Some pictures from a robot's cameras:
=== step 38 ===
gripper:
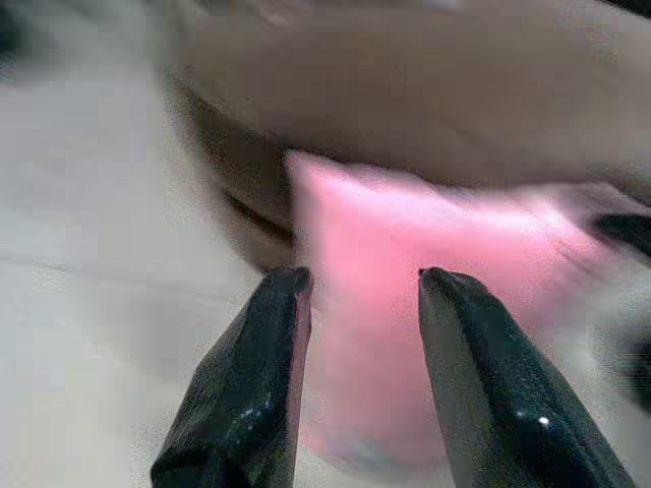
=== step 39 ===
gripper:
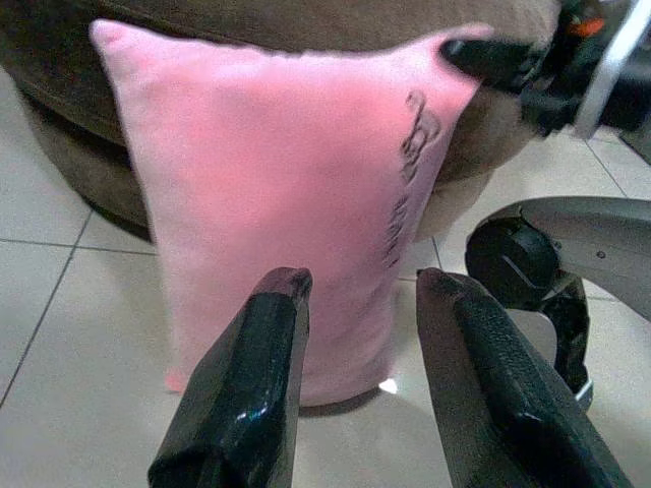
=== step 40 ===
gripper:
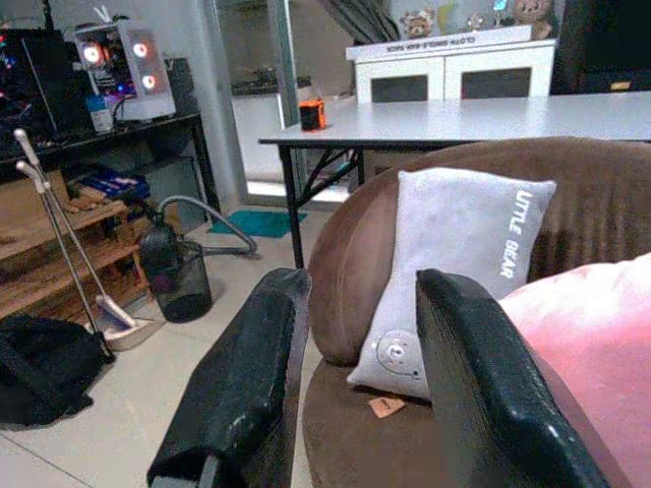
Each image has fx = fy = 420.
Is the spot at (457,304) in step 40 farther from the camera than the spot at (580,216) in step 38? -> no
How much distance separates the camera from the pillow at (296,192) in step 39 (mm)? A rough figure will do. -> roughly 294 millimeters
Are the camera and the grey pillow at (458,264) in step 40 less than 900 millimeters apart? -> yes
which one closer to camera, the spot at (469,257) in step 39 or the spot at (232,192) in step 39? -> the spot at (232,192) in step 39
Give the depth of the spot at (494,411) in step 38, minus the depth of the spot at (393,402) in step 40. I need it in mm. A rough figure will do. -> -614 millimeters
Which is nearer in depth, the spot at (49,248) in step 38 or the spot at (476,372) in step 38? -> the spot at (476,372) in step 38
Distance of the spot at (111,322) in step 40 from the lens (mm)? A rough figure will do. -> roughly 1470 millimeters
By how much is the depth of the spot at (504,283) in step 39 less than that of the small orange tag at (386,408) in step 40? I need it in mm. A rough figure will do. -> 283 millimeters
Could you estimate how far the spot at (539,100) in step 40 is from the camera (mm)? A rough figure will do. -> roughly 1360 millimeters
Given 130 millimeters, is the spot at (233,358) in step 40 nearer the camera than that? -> yes
